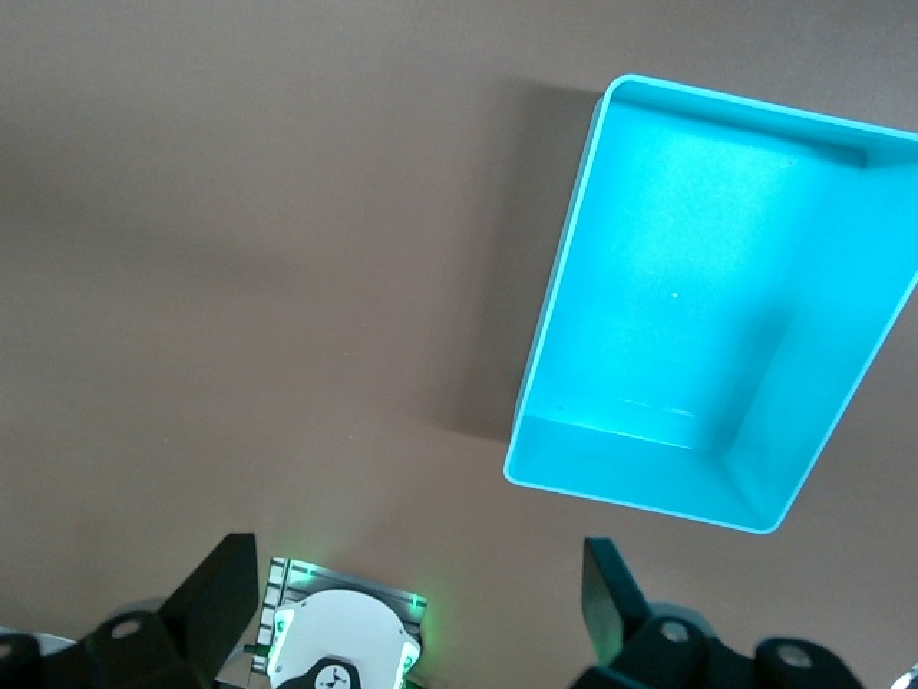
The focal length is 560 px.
Q: lateral offset of the turquoise bin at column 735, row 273 from the end effector's fingertips. A rough figure will do. Write numbers in words. Twenty-five centimetres to the right.
How much more forward travel do the fingers need to be level with the turquoise bin? A rough figure will do. Write numbers in words. Thirty-three centimetres.
Up or down from the gripper's aim in the wrist cam: how far to the turquoise bin? A rough figure will do. Write numbers in words. Nine centimetres up.
